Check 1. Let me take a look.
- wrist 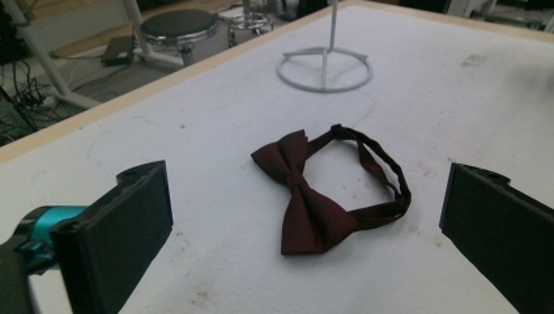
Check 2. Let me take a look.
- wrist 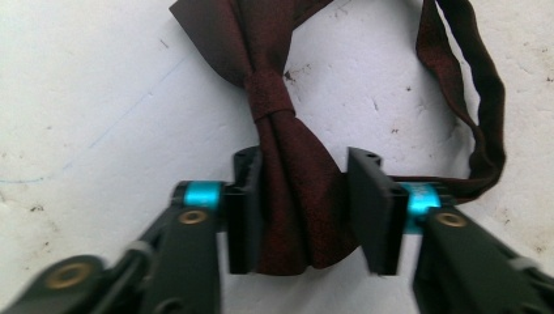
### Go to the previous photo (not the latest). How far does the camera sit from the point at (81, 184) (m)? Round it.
In camera coordinates, the point at (81, 184) has a depth of 0.27 m.

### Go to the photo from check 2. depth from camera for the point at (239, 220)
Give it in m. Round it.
The z-distance from the camera to the point at (239, 220) is 0.07 m.

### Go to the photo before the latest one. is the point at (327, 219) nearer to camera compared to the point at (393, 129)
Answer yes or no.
yes

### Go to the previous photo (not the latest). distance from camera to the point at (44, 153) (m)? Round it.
The distance between the lens and the point at (44, 153) is 0.30 m.

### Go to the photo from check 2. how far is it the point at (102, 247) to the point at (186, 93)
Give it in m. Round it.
Between the point at (102, 247) and the point at (186, 93), the distance is 0.07 m.

